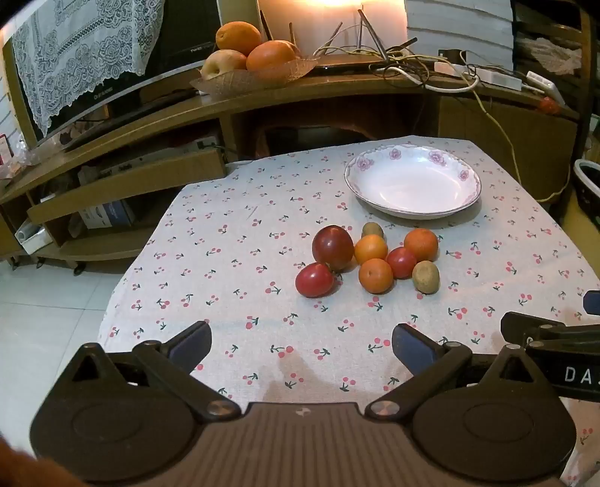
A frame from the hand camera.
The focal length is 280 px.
Between the spot at (446, 269) and the spot at (402, 179), the one lying at greater depth is the spot at (402, 179).
The image puts the plate at pixel (413, 185) at a depth of 36.0 cm.
Between the plate at pixel (413, 185) and the spot at (86, 132), the distance is 106.5 cm.
The estimated distance from the spot at (452, 153) to the spot at (482, 266) is 27.9 cm.
The spot at (452, 153) and the spot at (482, 266) differ in depth, and the closer of them is the spot at (482, 266).
Of the two, the spot at (433, 159) and the spot at (242, 364), the one nearest the camera is the spot at (242, 364).
The camera is separated from the spot at (86, 132) by 71.1 cm.
The actual distance between the spot at (433, 159) and the spot at (446, 269) is close to 20.7 cm.
